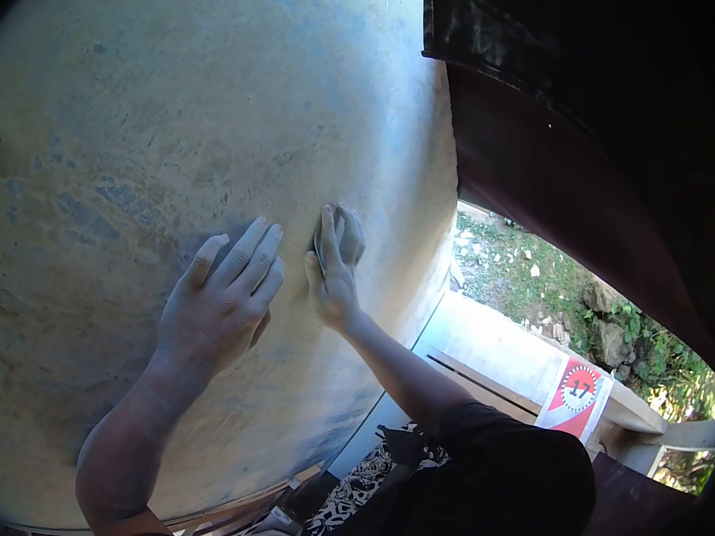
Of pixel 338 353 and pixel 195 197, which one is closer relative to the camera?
pixel 195 197

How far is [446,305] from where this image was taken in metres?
1.51

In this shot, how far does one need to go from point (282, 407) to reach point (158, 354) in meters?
0.37

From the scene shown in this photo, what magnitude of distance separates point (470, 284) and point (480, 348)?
0.89 m

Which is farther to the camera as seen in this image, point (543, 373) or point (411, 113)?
point (543, 373)

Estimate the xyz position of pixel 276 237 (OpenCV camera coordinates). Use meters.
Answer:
(-0.081, -0.031, 0.269)

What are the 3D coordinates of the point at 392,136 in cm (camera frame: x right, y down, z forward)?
(5.9, -20.9, 40.1)

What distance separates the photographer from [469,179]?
2.410 feet

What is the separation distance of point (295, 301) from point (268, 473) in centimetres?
60.4

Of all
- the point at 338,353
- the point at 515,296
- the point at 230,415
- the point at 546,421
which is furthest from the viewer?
the point at 515,296

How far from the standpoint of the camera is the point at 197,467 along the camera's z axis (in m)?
0.31

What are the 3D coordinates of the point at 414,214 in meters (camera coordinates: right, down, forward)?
(0.130, -0.121, 0.606)

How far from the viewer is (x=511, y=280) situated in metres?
2.06

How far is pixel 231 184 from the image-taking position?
0.713 feet

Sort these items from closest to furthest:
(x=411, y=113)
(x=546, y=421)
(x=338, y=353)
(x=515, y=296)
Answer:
1. (x=411, y=113)
2. (x=338, y=353)
3. (x=546, y=421)
4. (x=515, y=296)

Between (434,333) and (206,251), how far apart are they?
1382 mm

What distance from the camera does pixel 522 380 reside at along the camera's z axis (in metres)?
1.13

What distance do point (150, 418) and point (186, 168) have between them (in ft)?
0.70

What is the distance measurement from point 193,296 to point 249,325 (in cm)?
5.7

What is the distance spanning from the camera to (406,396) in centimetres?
38.0

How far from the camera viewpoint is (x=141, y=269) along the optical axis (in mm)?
170

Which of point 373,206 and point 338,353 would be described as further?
point 338,353

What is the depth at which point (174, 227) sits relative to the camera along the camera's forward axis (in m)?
0.19
